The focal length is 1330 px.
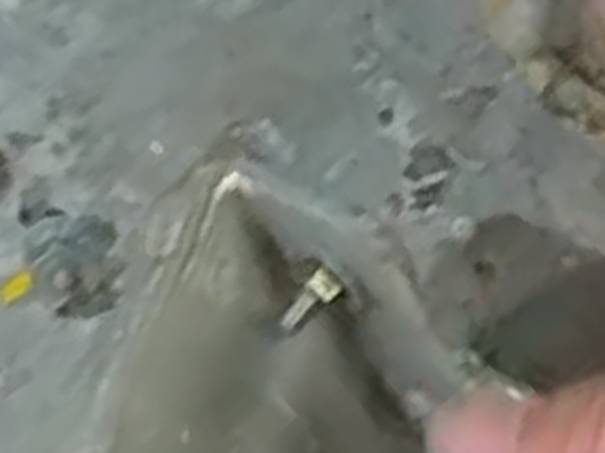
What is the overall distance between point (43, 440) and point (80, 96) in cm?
10.7

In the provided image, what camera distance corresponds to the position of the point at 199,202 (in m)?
0.25

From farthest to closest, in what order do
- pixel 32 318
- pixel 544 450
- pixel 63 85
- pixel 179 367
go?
pixel 63 85, pixel 32 318, pixel 179 367, pixel 544 450

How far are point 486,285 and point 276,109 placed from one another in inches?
3.24

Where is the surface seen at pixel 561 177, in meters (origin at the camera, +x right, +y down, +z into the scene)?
(0.073, -0.014, 0.370)

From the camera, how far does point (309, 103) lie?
38.9cm

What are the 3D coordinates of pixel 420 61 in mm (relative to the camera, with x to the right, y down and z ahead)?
(35, -49, 395)

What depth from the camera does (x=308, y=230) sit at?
0.25 m

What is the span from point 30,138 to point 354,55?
0.10m

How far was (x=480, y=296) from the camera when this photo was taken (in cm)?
35.4

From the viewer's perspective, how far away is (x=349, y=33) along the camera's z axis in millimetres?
402

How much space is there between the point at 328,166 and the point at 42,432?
0.347 ft

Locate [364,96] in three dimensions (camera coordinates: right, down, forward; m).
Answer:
(0.018, -0.038, 0.389)

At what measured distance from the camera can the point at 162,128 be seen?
1.272 ft

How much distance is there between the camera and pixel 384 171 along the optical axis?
1.226ft

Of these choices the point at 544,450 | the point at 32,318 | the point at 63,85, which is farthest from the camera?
the point at 63,85

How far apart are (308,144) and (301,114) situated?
0.035 ft

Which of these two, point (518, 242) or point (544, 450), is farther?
point (518, 242)

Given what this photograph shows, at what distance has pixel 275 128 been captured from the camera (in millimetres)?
385

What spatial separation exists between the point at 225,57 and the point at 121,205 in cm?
5.7

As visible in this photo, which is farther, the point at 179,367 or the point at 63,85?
the point at 63,85

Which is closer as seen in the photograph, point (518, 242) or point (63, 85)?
point (518, 242)

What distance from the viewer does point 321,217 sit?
0.816 ft
